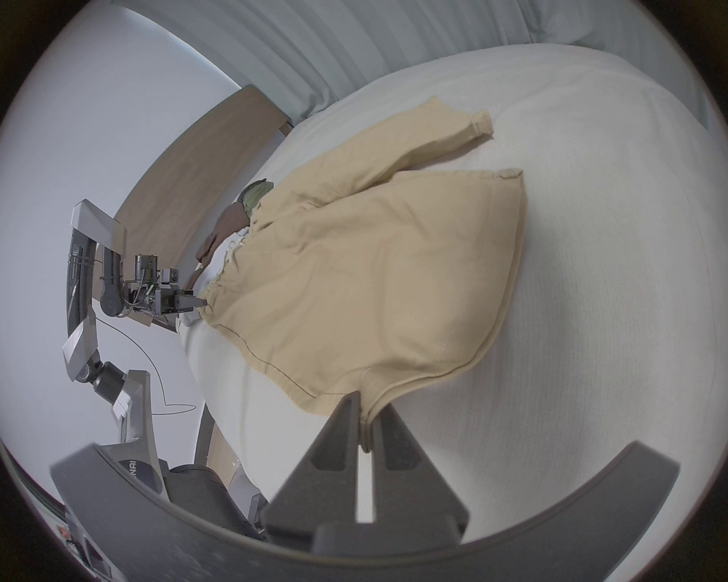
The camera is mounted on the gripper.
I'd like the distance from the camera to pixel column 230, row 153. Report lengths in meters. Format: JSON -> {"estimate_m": 0.829}
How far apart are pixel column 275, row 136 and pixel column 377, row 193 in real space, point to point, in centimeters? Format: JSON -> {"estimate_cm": 140.6}
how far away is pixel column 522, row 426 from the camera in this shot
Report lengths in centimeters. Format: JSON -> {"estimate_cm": 7.5}
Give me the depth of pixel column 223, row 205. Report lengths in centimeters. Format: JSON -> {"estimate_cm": 85.7}
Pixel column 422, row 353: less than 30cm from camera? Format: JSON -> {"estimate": true}
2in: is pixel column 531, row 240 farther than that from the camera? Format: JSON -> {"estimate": true}
